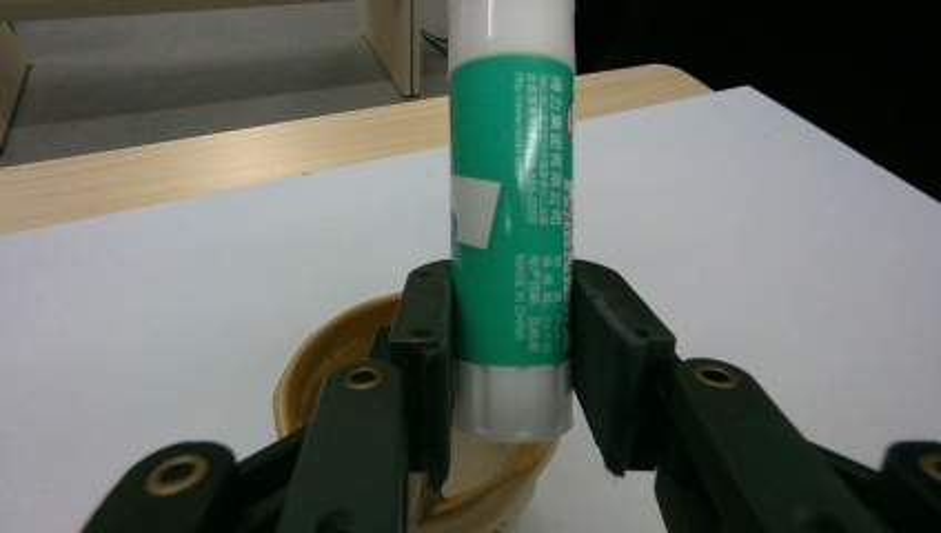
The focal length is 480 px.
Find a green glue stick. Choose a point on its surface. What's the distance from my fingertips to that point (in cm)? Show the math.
Where the fingertips would meet: pixel (511, 298), depth ≈ 11.4 cm
Green glue stick: pixel (511, 49), depth ≈ 8.2 cm
Ahead = object depth − fingertip depth = 8.2 − 11.4 = -3.2 cm
Right of the fingertips ≈ -0.2 cm
Down from the fingertips ≈ -4.5 cm
Distance = √(ahead² + right² + down²) = √((-3.2)² + (-0.2)² + (-4.5)²) = 5.5 cm
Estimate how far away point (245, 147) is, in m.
0.351
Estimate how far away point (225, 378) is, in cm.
20.6
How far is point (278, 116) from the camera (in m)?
1.544
